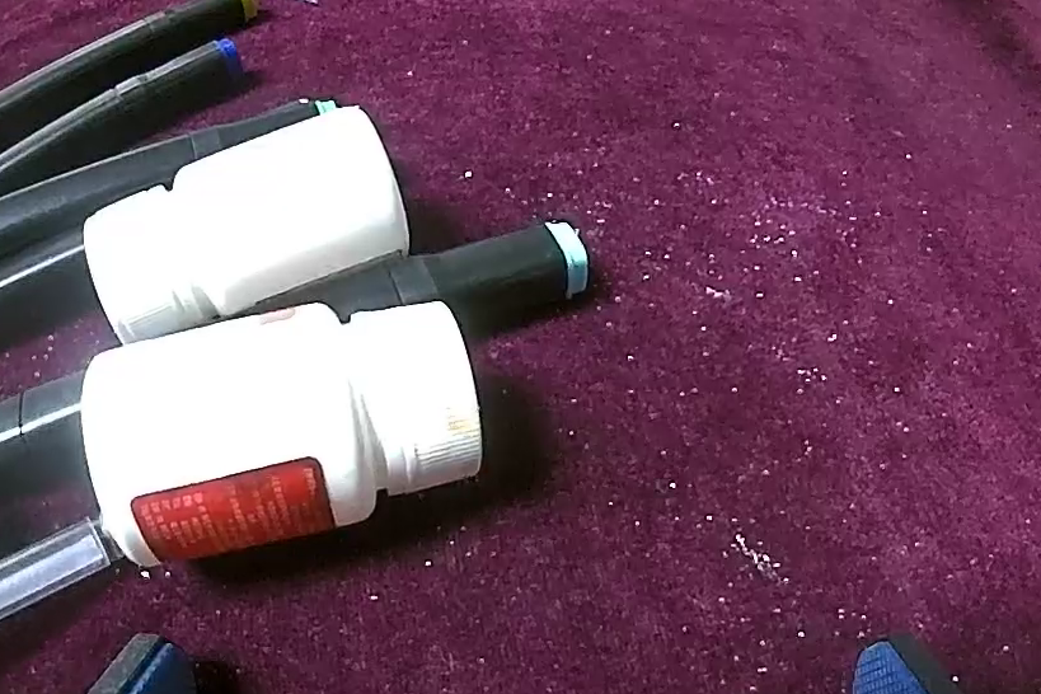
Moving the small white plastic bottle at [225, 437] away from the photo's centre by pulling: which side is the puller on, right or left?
left
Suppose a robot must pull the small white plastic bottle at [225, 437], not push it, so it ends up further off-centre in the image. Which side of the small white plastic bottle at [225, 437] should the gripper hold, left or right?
left
